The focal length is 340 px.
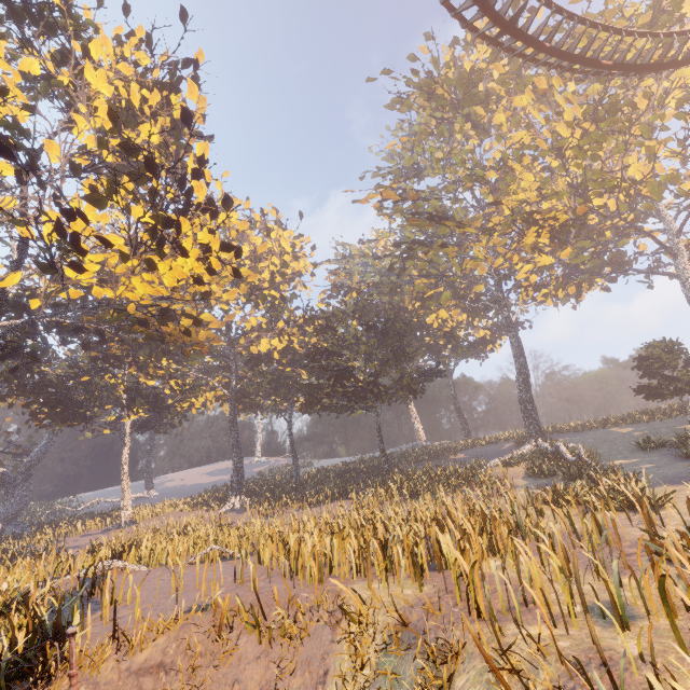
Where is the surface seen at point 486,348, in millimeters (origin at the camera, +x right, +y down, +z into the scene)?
(18621, 496, 45312)

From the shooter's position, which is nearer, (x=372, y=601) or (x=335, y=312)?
(x=372, y=601)

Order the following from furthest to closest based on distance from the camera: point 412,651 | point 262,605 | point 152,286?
1. point 152,286
2. point 262,605
3. point 412,651

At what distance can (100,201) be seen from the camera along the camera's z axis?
1451cm

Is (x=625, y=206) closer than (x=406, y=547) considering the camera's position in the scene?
No

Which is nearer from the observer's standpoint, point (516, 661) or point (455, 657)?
point (516, 661)

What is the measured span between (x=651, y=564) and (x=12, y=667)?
36.6 ft

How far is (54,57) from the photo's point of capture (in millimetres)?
16406

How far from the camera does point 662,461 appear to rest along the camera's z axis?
62.5ft

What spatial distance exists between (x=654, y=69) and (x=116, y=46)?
31976 millimetres

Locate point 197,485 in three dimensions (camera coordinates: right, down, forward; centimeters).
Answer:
(-2727, 2607, 6394)

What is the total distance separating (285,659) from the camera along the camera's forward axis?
6898 mm

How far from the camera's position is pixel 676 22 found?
22688mm

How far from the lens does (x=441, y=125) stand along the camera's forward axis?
34.0 metres

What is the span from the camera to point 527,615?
6.09 m

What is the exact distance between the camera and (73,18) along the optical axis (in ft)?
52.7

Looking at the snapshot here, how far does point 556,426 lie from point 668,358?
650 inches

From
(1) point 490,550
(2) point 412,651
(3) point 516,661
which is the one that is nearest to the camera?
(3) point 516,661

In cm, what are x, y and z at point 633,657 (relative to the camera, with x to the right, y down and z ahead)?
(385, 417, 461)

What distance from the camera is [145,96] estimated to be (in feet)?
71.5

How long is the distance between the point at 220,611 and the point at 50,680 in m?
2.96

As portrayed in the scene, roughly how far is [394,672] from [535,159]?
3096 centimetres

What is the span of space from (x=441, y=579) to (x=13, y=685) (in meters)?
8.55
